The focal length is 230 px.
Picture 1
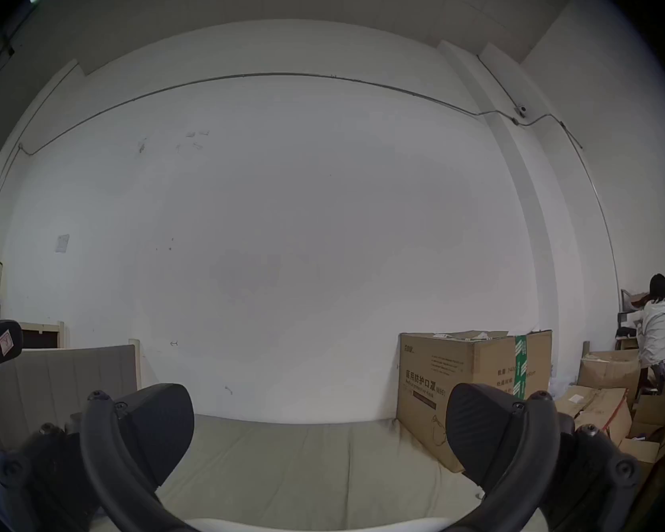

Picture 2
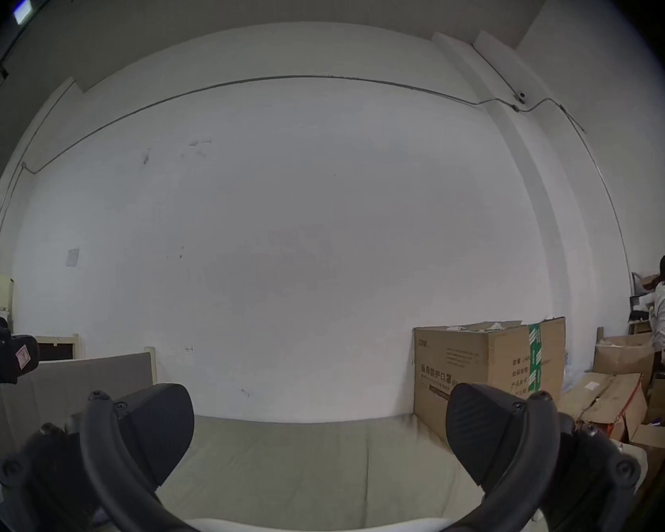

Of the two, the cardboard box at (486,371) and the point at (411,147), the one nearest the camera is the cardboard box at (486,371).
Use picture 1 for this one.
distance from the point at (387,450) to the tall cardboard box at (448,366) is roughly 443 mm
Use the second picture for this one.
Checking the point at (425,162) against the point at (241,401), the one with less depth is the point at (241,401).
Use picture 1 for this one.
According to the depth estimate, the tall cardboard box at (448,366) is 734 mm from the camera.
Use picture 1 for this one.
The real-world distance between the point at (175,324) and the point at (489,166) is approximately 2748 mm.
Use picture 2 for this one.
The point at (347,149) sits 1439 mm from the camera.
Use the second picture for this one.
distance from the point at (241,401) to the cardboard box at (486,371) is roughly 1153 mm
